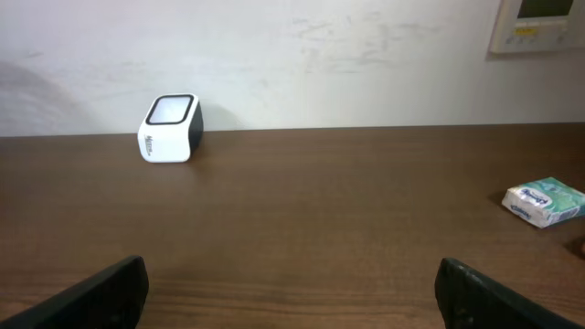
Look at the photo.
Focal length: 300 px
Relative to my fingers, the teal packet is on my right.
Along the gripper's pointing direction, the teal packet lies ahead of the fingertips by 222mm.
